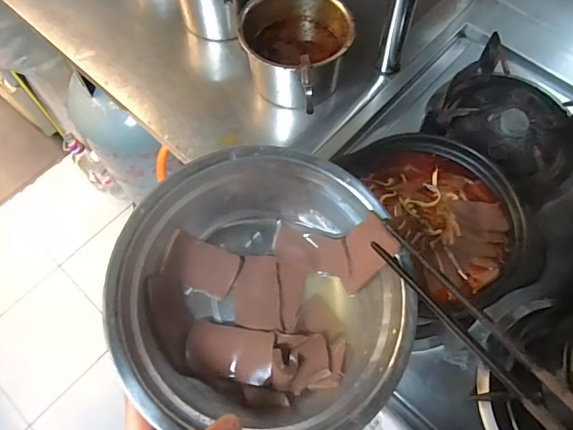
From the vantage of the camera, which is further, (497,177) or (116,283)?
(497,177)

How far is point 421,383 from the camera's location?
53.4 cm

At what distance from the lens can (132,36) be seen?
0.78 metres

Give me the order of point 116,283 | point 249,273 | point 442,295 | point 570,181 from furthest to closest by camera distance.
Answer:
point 570,181, point 442,295, point 249,273, point 116,283

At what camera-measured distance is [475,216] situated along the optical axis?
1.576ft

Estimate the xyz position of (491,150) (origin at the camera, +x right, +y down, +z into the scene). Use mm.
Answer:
(282, -88, 633)

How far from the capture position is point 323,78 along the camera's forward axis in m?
0.66

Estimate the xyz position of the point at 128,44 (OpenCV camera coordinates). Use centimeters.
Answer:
(-25.9, -28.2, 76.8)

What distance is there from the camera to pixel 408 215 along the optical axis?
1.594 ft

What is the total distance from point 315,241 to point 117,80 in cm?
50.2

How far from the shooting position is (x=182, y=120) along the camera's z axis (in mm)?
682

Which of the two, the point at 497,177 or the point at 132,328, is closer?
the point at 132,328

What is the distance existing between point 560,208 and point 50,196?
135.7 cm

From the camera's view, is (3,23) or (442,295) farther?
(3,23)

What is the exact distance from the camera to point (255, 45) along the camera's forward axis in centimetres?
66.1

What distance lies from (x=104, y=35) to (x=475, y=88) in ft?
1.95

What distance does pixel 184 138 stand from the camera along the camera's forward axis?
66.8 cm

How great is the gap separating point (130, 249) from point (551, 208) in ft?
1.80

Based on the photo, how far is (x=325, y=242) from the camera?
359 millimetres

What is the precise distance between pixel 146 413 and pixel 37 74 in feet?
3.72

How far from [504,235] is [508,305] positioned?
6.79 inches

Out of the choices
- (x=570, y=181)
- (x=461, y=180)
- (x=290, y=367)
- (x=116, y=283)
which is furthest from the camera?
(x=570, y=181)

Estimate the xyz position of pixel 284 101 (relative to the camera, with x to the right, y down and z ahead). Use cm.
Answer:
(-0.2, -17.1, 69.7)
